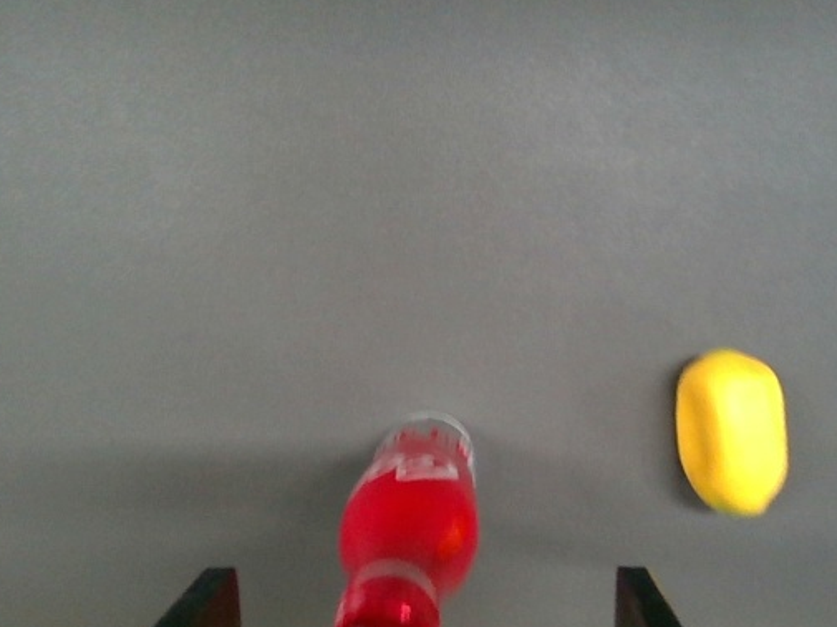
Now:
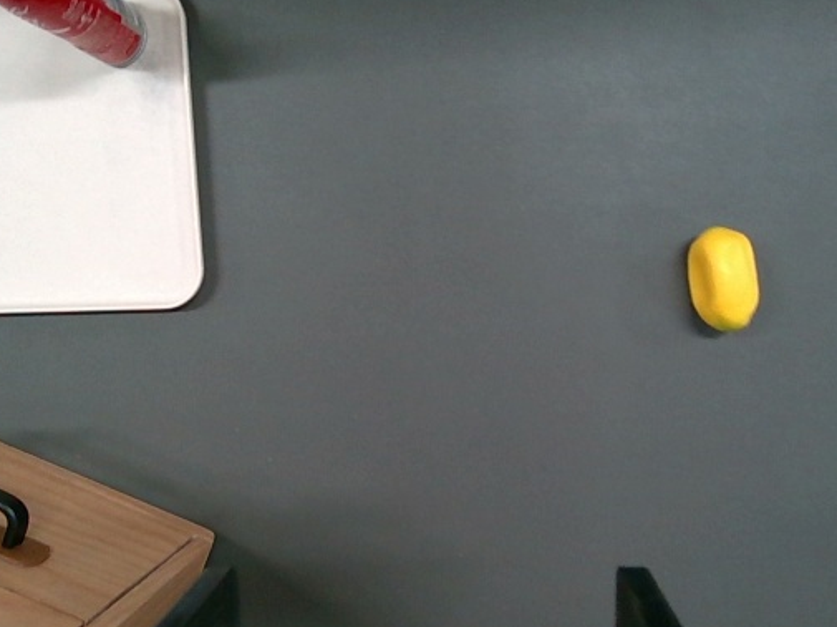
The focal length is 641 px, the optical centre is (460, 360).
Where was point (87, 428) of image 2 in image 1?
out of view
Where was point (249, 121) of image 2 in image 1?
[1, 121]
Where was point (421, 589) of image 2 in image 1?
out of view
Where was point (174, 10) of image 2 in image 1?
out of view
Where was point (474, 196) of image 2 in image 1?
[350, 267]
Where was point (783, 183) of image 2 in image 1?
[832, 284]
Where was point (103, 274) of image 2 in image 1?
out of view
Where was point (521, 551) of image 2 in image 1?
out of view
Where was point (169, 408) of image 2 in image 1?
out of view
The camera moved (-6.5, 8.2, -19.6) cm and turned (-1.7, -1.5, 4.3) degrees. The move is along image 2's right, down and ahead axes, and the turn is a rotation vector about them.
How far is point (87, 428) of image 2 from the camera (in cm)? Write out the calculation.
Same point in image 1: out of view, so can't triangulate
Estimated depth ≈ 56.3 cm
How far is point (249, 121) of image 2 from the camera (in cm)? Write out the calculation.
Same point in image 1: (1, 121)
Lens distortion: small
Corrected for the turn = (1, 121) rotated by (1.7, 1.5, -4.3) degrees = (4, 138)
Disparity in x = 4 - 249 = -245 px
Pixels from centre = 4 - 460 = -456 px
Depth = (focal length * move right - pixels from centre * move ahead) / disparity = (641 * (-6.5) - (-456) * (-19.6)) / (-245) = (-4166.5 - 8937.6) / (-245) = -13104.1 / (-245) = 53.5 cm
